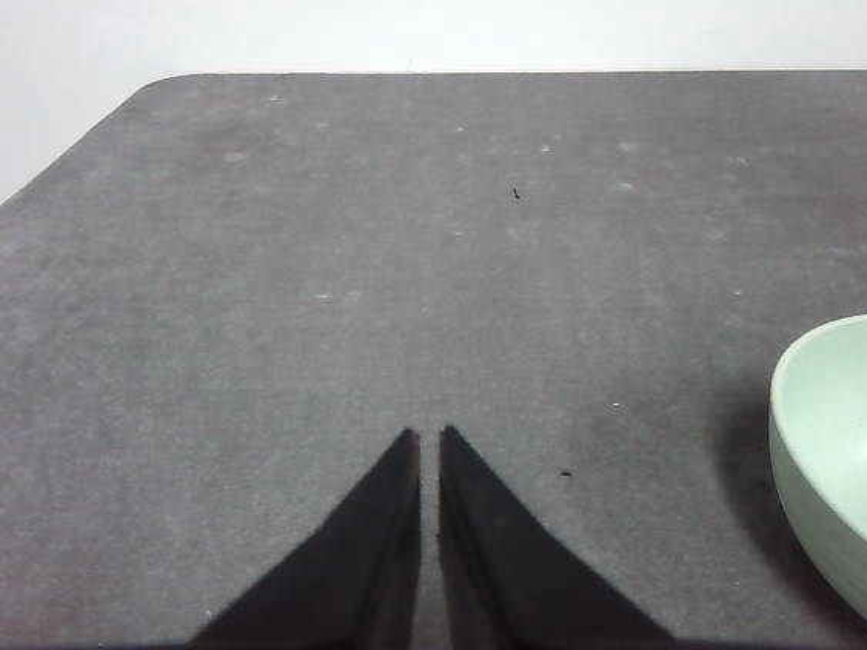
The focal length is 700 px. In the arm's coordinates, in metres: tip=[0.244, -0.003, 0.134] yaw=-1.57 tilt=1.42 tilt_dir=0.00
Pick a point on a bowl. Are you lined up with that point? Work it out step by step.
Bowl: at (841, 381)
Where the gripper would land, going straight down: below the image
Offset right in the image ≈ 0.148 m
Offset up in the image ≈ 0.114 m
Image right, in the arm's axes = (cos(yaw), sin(yaw)) = (cos(-1.57), sin(-1.57)) = (0.001, -1.000)
Image up, in the arm's axes = (-sin(yaw), cos(yaw)) = (1.000, 0.001)
Move = offset right * image right + offset up * image up = 0.148 * (0.001, -1.000) + 0.114 * (1.000, 0.001) = (0.114, -0.148) m
New position = tip + move = (0.244, -0.003) + (0.114, -0.148) = (0.358, -0.151) m
Length of the move = sqrt(0.114^2 + (-0.148)^2) = 0.187 m
Lined up (within 0.02 m)? 0.187 >= 0.02, so no
